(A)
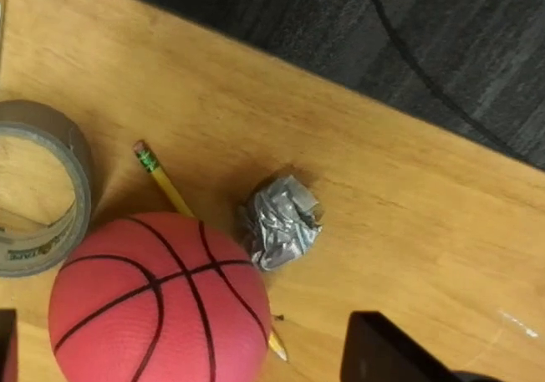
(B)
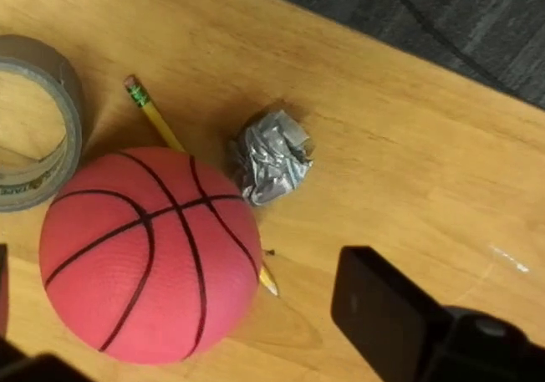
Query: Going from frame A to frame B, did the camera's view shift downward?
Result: yes
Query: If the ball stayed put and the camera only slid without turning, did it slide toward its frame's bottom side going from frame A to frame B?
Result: yes
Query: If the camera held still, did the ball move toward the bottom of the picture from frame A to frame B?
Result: no
